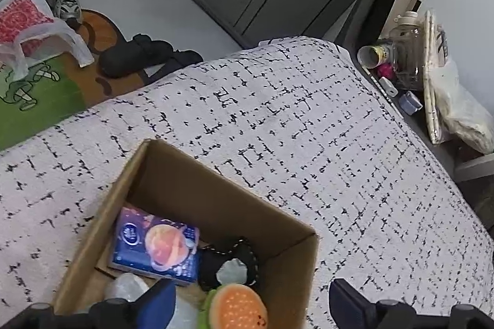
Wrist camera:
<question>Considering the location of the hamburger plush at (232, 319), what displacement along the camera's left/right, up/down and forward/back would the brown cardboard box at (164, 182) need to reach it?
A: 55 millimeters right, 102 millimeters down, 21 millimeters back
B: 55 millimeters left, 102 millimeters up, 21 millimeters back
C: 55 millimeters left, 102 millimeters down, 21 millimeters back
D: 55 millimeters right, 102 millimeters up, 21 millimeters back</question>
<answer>A</answer>
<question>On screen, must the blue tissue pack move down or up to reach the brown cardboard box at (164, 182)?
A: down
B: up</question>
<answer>B</answer>
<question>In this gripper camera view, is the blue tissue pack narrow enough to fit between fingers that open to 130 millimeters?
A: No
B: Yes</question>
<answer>B</answer>
